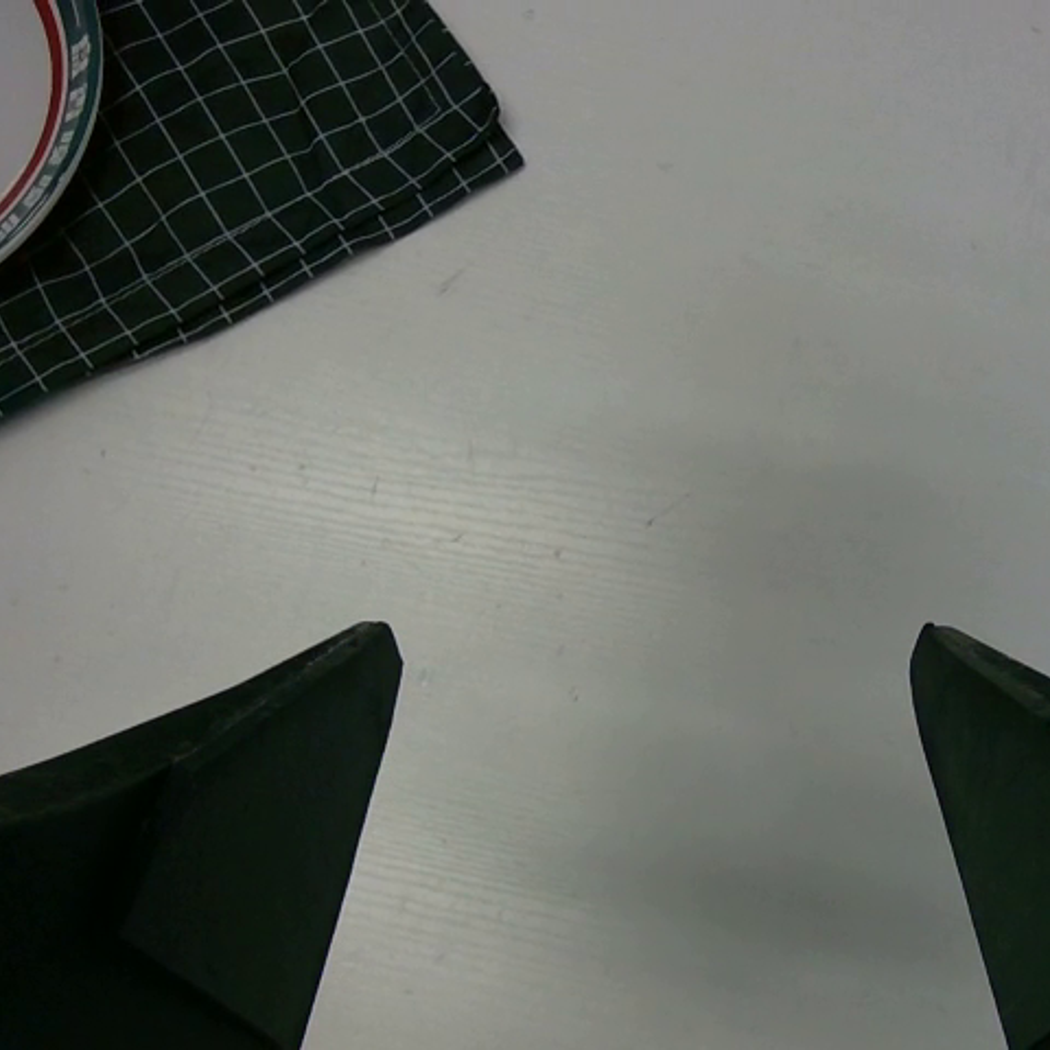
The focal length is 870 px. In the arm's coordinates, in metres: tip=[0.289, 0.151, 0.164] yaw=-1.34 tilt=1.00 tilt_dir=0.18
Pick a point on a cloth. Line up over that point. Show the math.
Cloth: at (278, 136)
Spot straight below the gripper: (624, 645)
Offset right in the picture ≈ -0.131 m
Offset up in the picture ≈ 0.191 m
Picture right, in the arm's axes = (cos(yaw), sin(yaw)) = (cos(-1.34), sin(-1.34)) = (0.229, -0.973)
Picture up, in the arm's axes = (-sin(yaw), cos(yaw)) = (0.973, 0.229)
Move = offset right * picture right + offset up * picture up = -0.131 * (0.229, -0.973) + 0.191 * (0.973, 0.229) = (0.156, 0.171) m
Target = tip + move = (0.289, 0.151) + (0.156, 0.171) = (0.445, 0.322) m
Length of the move = sqrt(0.156^2 + 0.171^2) = 0.231 m
Lined up before the move (within 0.02 m)? 0.231 >= 0.02, so no
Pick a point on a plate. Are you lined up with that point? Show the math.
Plate: at (27, 53)
Spot straight below the gripper: (624, 645)
Offset right in the picture ≈ -0.222 m
Offset up in the picture ≈ 0.219 m
Picture right, in the arm's axes = (cos(yaw), sin(yaw)) = (cos(-1.34), sin(-1.34)) = (0.229, -0.973)
Picture up, in the arm's axes = (-sin(yaw), cos(yaw)) = (0.973, 0.229)
Move = offset right * picture right + offset up * picture up = -0.222 * (0.229, -0.973) + 0.219 * (0.973, 0.229) = (0.162, 0.266) m
Target = tip + move = (0.289, 0.151) + (0.162, 0.266) = (0.451, 0.417) m
Length of the move = sqrt(0.162^2 + 0.266^2) = 0.311 m
Lined up (within 0.02 m)? 0.311 >= 0.02, so no
